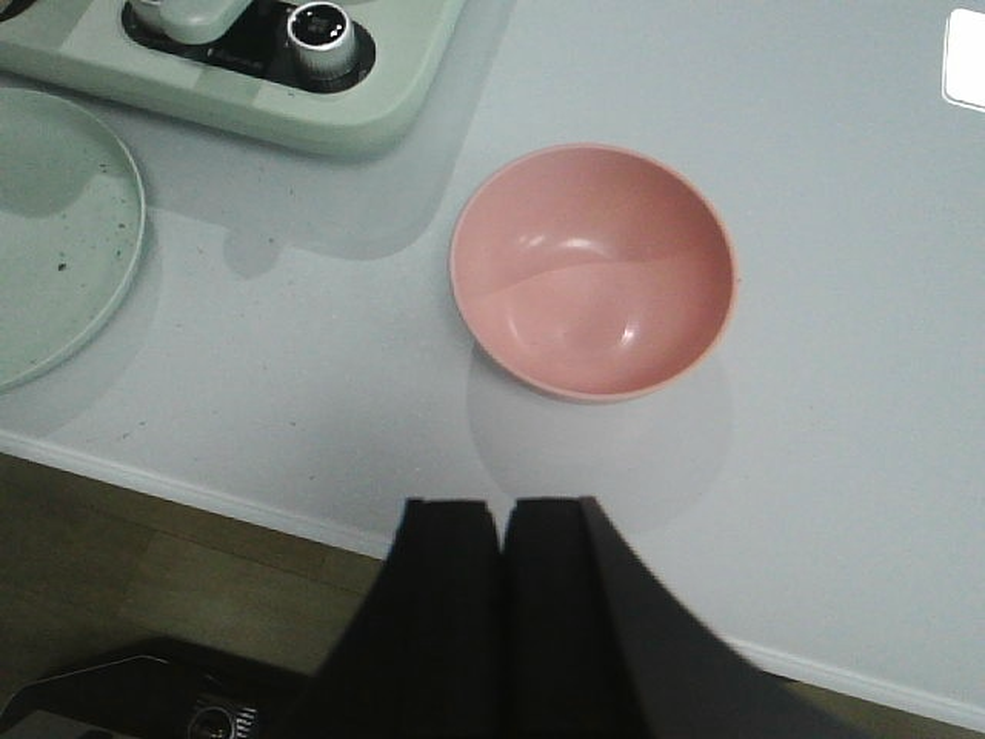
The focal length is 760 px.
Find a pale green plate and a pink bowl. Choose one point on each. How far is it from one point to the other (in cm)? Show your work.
Pale green plate: at (73, 207), depth ≈ 41.7 cm
Pink bowl: at (593, 273), depth ≈ 40.3 cm
Gap in the image plane ≈ 28.5 cm
Depth gap = 41.7 - 40.3 = 1.4 cm
Straight-line distance = sqrt(gap in the image plane^2 + depth gap^2) = sqrt(28.5^2 + 1.4^2) = 28.5 cm
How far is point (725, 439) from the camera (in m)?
0.385
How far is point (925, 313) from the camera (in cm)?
41.6
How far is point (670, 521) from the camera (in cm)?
36.8
